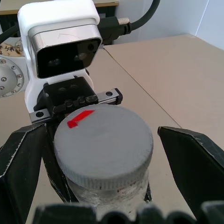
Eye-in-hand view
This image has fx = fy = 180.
I'm curious how wide the lid at pixel x=102, y=144 is. Measure in millimetres.
Answer:
Roughly 46mm
